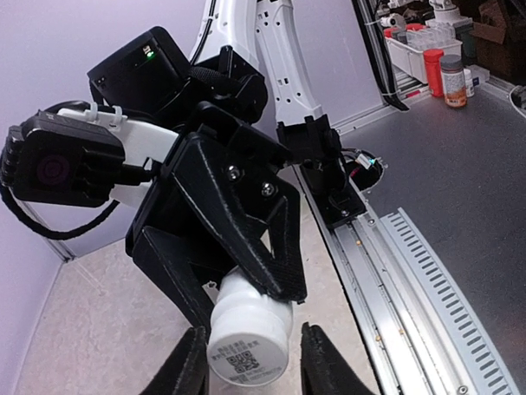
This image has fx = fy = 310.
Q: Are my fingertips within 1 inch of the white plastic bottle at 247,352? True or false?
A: True
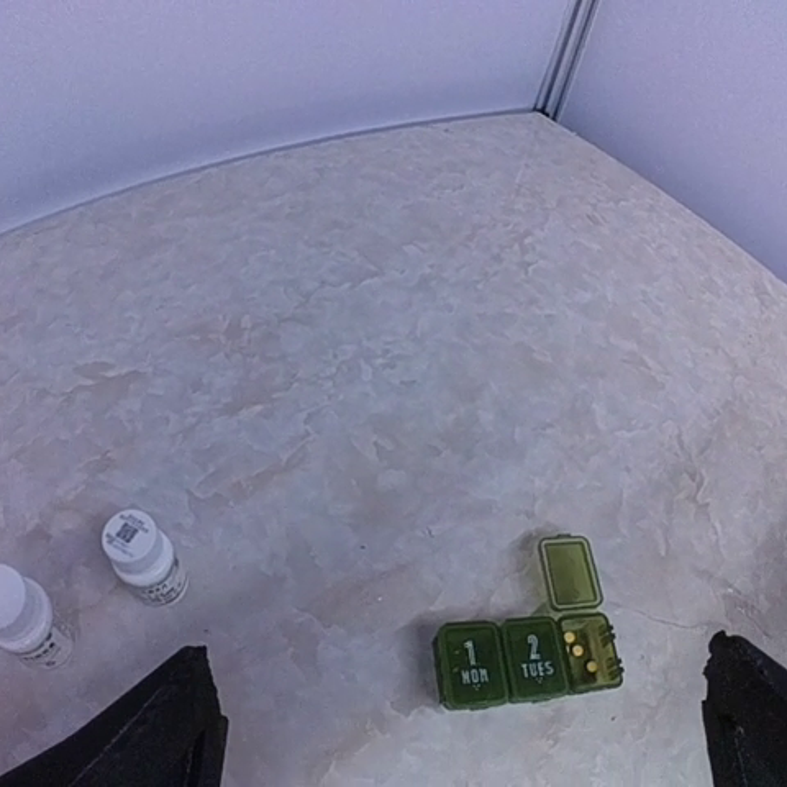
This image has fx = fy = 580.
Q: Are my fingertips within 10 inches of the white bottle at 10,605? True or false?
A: True
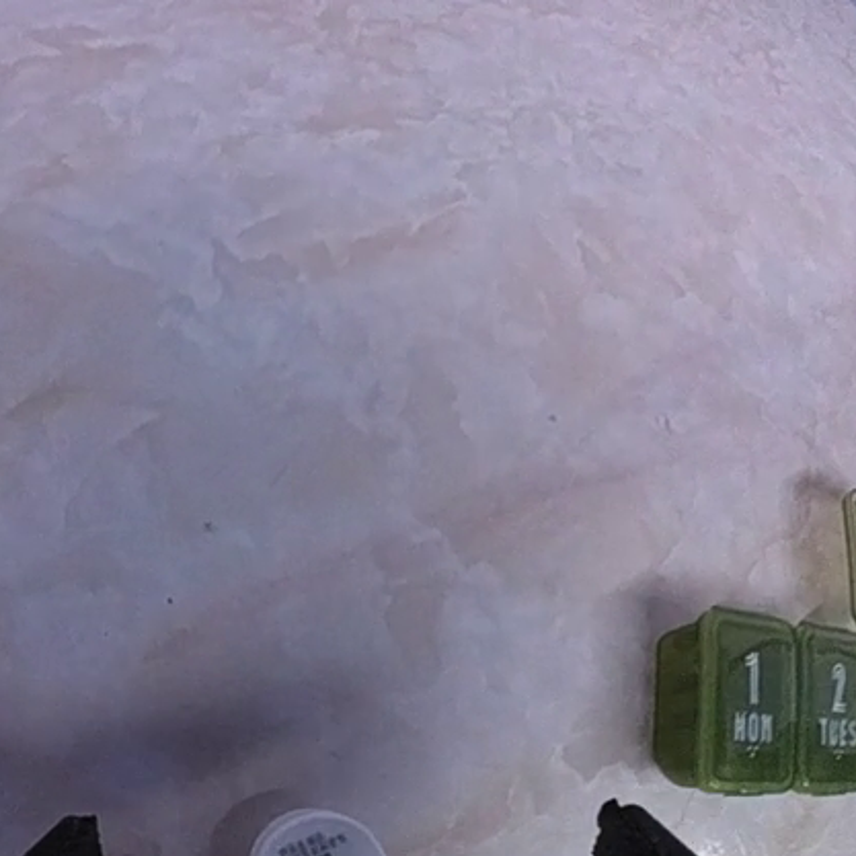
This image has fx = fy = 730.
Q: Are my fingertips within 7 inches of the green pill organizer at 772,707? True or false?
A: True
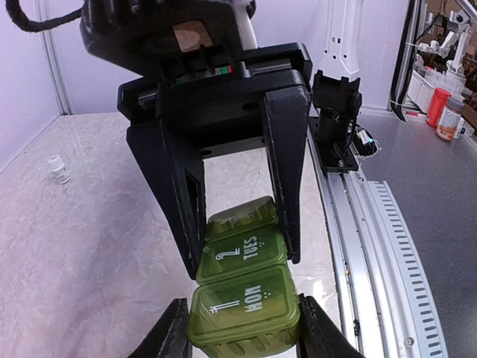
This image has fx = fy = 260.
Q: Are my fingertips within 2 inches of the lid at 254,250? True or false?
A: True
